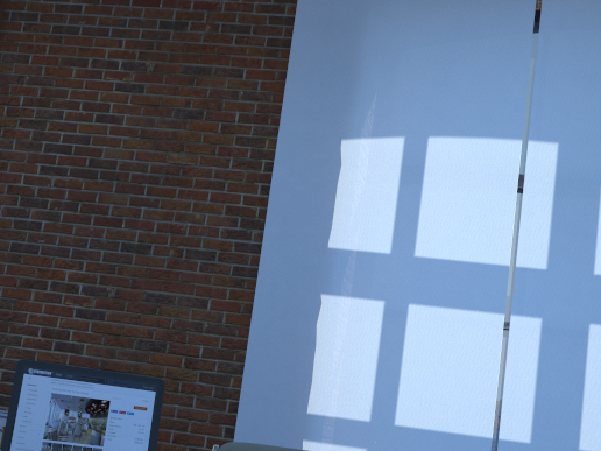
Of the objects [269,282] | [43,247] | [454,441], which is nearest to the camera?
[454,441]

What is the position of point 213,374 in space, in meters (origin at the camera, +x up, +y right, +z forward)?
(-0.80, -0.46, 5.52)

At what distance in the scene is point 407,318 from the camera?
17.4 feet

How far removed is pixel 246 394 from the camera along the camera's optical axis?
539 cm

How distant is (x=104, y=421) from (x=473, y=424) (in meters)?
2.81

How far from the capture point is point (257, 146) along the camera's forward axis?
18.8 ft

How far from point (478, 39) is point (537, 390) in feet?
6.19

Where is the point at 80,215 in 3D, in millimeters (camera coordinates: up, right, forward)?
(59, -1242, 5866)

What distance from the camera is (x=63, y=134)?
6.00m

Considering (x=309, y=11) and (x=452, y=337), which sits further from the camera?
(x=309, y=11)

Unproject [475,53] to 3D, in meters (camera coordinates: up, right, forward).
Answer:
(0.93, 0.94, 5.52)

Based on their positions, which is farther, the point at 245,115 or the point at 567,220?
the point at 245,115

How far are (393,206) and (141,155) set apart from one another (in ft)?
4.87

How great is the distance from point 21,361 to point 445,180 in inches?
124

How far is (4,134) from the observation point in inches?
239

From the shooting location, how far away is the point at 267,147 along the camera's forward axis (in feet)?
18.8

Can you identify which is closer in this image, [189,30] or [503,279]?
[503,279]

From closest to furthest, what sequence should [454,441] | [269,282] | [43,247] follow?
[454,441] → [269,282] → [43,247]

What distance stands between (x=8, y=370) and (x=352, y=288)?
1.98 m

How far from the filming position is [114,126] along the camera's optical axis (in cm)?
594

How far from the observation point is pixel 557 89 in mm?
5393

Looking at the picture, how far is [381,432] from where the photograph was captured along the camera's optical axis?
5208 millimetres

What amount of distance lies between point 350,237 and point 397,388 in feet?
2.72
